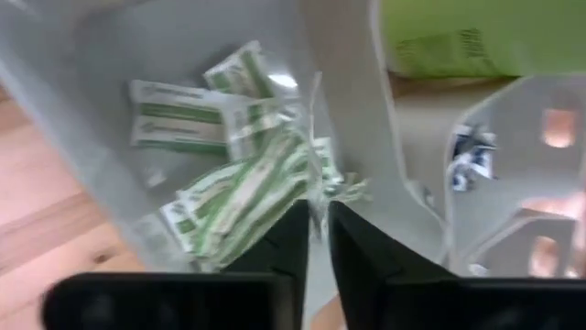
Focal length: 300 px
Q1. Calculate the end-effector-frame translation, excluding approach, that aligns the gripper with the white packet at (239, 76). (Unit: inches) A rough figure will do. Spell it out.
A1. left by two inches, then up by two inches

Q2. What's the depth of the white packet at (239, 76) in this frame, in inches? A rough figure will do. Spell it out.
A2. six inches

